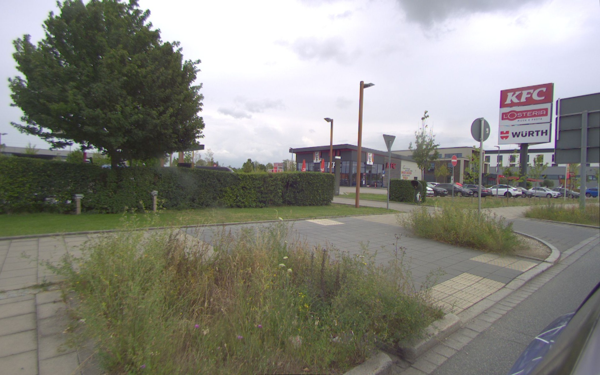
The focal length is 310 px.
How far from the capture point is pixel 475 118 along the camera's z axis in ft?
25.5

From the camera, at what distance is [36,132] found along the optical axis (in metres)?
7.94

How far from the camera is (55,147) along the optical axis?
8.07 metres

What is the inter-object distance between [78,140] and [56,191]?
1463 mm

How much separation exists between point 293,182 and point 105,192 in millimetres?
7247

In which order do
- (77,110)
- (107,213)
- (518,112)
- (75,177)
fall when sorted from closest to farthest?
(77,110) < (75,177) < (107,213) < (518,112)

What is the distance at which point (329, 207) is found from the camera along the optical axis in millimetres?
13386

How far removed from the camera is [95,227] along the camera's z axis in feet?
20.9

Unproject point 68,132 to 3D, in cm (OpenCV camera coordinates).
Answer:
(-562, -123, 766)

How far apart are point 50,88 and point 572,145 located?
2282cm

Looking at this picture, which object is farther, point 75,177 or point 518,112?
point 518,112

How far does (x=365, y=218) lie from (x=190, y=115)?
6455 millimetres

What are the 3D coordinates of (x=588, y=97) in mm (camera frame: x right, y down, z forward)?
(15429, -4359, 16350)

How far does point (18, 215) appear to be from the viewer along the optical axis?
7676 mm

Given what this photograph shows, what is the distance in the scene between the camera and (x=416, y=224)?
7.82 metres

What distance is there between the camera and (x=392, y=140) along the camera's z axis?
13.8 m

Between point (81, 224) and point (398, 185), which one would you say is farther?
point (398, 185)

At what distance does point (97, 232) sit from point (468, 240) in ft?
26.0

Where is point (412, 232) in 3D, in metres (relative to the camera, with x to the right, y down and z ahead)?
(3.07, 1.21, 8.14)

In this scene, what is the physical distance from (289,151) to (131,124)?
5151cm

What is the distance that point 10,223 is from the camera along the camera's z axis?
630 cm

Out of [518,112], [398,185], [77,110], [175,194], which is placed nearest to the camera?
[77,110]

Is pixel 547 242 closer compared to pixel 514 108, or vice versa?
pixel 547 242
